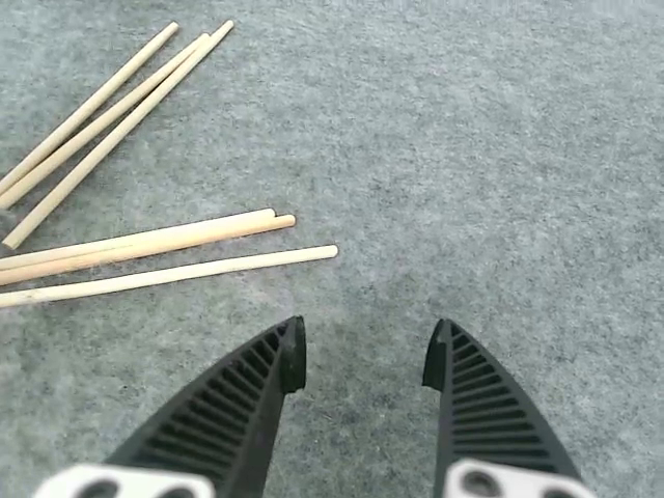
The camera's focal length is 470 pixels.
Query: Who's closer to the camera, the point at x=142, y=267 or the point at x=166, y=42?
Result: The point at x=142, y=267.
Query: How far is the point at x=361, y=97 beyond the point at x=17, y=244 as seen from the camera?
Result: 0.070 m.
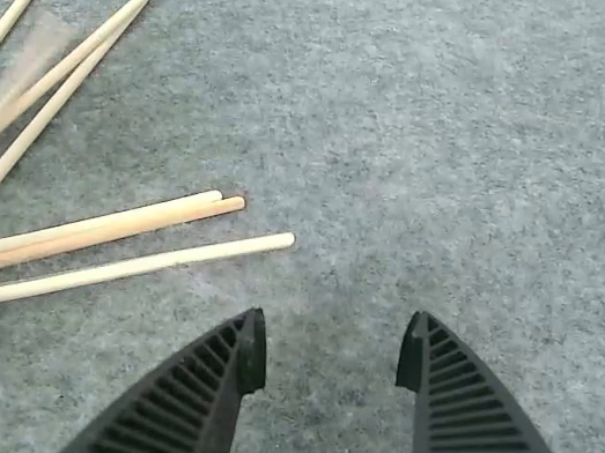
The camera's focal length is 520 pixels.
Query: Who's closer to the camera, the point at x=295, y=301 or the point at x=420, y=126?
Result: The point at x=295, y=301.
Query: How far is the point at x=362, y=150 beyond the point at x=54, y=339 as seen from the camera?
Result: 0.057 m.
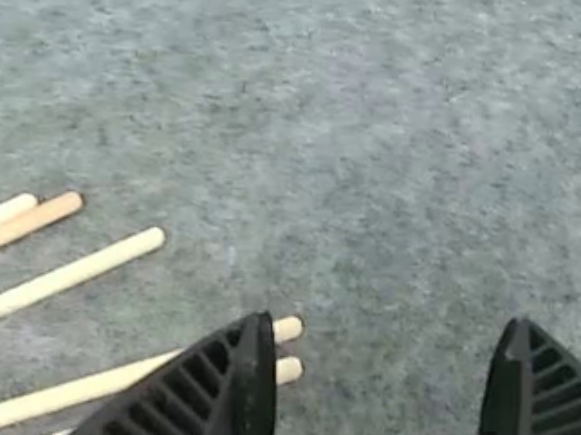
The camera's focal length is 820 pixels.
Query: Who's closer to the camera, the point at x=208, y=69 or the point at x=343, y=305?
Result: The point at x=343, y=305.
